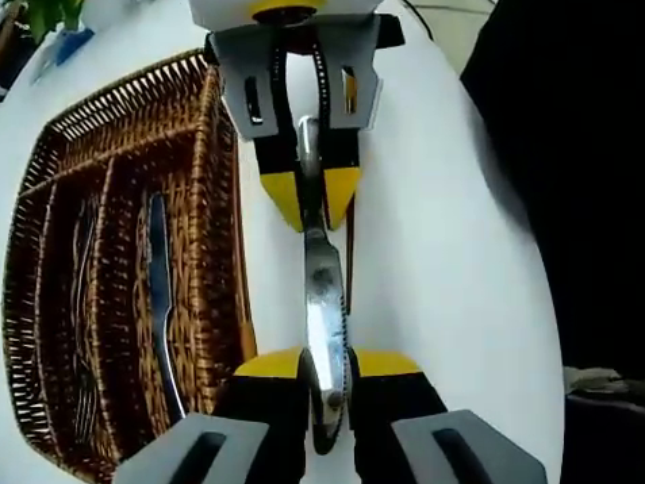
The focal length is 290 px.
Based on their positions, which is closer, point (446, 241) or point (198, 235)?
point (198, 235)

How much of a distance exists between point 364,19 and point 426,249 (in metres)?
0.148

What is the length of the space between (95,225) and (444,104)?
0.338 metres

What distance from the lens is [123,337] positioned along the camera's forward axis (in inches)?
6.34

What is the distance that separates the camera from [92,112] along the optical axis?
8.30 inches

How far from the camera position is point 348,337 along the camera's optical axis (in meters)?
0.176

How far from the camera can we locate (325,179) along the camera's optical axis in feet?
0.525

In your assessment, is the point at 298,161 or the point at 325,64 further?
the point at 298,161

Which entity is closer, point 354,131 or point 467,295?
point 354,131

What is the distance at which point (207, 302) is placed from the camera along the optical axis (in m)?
0.141

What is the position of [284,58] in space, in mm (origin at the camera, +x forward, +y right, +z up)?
(129, -20, 97)

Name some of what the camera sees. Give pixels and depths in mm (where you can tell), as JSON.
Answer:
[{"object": "white desk", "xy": [438, 233], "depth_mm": 192}, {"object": "knife", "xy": [162, 300], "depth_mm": 179}, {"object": "wicker tray", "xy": [114, 300], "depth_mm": 161}, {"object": "single metal utensil", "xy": [323, 300]}]

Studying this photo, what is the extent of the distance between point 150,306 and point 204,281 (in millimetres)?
77

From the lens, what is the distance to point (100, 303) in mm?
147

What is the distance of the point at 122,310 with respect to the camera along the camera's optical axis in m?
0.166

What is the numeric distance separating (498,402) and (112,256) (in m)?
0.297

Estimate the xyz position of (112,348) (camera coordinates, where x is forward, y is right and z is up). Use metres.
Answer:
(0.148, -0.143, -0.075)

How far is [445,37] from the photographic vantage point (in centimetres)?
124.8
